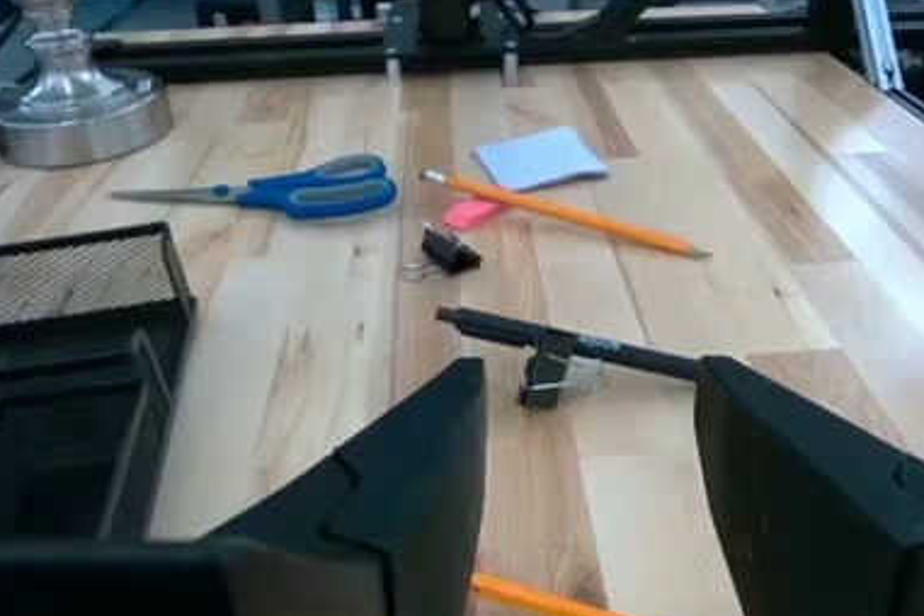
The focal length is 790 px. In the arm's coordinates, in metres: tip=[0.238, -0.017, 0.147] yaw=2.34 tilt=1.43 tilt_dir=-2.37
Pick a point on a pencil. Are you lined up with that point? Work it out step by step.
Pencil: at (559, 212)
Where the gripper would land if it went straight down: below the image
Offset right in the image ≈ 0.007 m
Offset up in the image ≈ 0.347 m
Image right, in the arm's axes = (cos(yaw), sin(yaw)) = (cos(2.34), sin(2.34)) = (-0.696, 0.718)
Image up, in the arm's axes = (-sin(yaw), cos(yaw)) = (-0.718, -0.696)
Move = offset right * image right + offset up * image up = 0.007 * (-0.696, 0.718) + 0.347 * (-0.718, -0.696) = (-0.254, -0.236) m
Goal = tip + move = (0.238, -0.017) + (-0.254, -0.236) = (-0.016, -0.253) m
Length of the move = sqrt((-0.254)^2 + (-0.236)^2) = 0.347 m
Lined up (within 0.02 m)? 0.347 >= 0.02, so no
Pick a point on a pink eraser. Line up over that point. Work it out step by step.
Pink eraser: at (474, 212)
Where the gripper would land if it went straight down: below the image
Offset right in the image ≈ -0.045 m
Offset up in the image ≈ 0.355 m
Image right, in the arm's axes = (cos(yaw), sin(yaw)) = (cos(2.34), sin(2.34)) = (-0.696, 0.718)
Image up, in the arm's axes = (-sin(yaw), cos(yaw)) = (-0.718, -0.696)
Move = offset right * image right + offset up * image up = -0.045 * (-0.696, 0.718) + 0.355 * (-0.718, -0.696) = (-0.224, -0.279) m
Goal = tip + move = (0.238, -0.017) + (-0.224, -0.279) = (0.014, -0.296) m
Length of the move = sqrt((-0.224)^2 + (-0.279)^2) = 0.358 m
Lined up before the move (within 0.02 m)? 0.358 >= 0.02, so no
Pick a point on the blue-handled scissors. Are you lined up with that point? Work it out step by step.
Blue-handled scissors: at (338, 190)
Where the gripper would land if it went straight down: below the image
Offset right in the image ≈ -0.130 m
Offset up in the image ≈ 0.370 m
Image right, in the arm's axes = (cos(yaw), sin(yaw)) = (cos(2.34), sin(2.34)) = (-0.696, 0.718)
Image up, in the arm's axes = (-sin(yaw), cos(yaw)) = (-0.718, -0.696)
Move = offset right * image right + offset up * image up = -0.130 * (-0.696, 0.718) + 0.370 * (-0.718, -0.696) = (-0.175, -0.351) m
Goal = tip + move = (0.238, -0.017) + (-0.175, -0.351) = (0.063, -0.368) m
Length of the move = sqrt((-0.175)^2 + (-0.351)^2) = 0.392 m
Lined up (within 0.02 m)? 0.392 >= 0.02, so no
